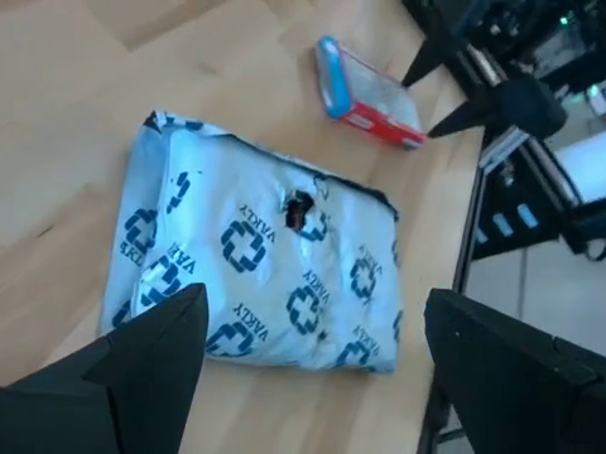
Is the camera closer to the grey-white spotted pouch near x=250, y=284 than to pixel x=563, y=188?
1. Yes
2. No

1.

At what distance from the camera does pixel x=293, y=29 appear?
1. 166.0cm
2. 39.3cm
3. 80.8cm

2.

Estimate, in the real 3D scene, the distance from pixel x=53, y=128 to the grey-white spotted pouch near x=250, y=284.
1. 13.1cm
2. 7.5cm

1.

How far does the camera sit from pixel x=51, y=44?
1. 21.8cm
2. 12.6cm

1.

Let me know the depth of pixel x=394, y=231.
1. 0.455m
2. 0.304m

2.

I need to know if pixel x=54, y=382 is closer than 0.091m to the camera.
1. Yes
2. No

1.

